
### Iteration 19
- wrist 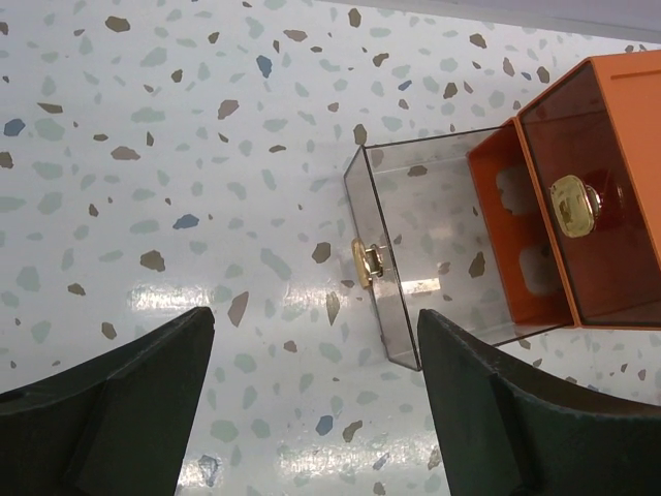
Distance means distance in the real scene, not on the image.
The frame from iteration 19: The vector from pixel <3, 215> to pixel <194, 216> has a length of 133 mm.

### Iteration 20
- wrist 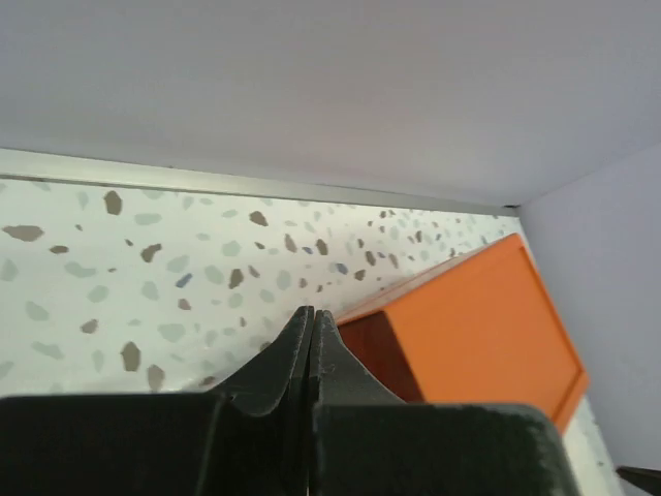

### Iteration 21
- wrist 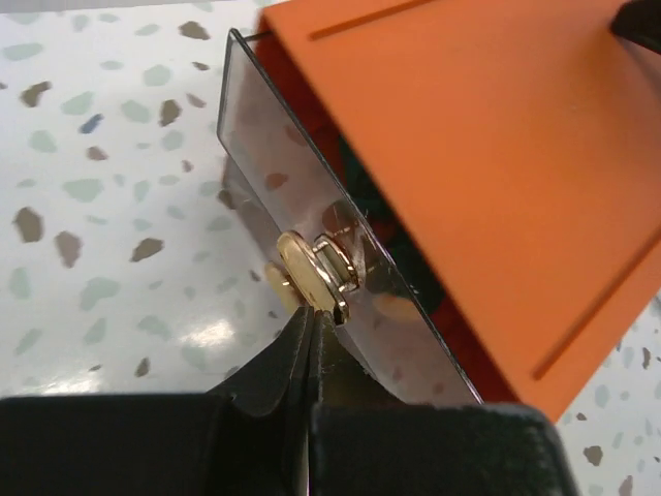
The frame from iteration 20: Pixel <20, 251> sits 262 mm from the camera.
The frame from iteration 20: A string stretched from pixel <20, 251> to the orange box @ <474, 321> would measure 320 mm.
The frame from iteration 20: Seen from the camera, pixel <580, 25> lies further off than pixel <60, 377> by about 53 mm.
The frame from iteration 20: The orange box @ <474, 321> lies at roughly 304 mm from the camera.
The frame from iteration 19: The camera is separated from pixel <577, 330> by 370 mm.
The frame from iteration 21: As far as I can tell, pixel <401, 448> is 31 mm from the camera.
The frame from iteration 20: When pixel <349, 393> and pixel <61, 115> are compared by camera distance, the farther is pixel <61, 115>.
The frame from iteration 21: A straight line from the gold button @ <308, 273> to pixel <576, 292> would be 98 mm long.
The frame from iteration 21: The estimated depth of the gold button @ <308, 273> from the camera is 141 mm.
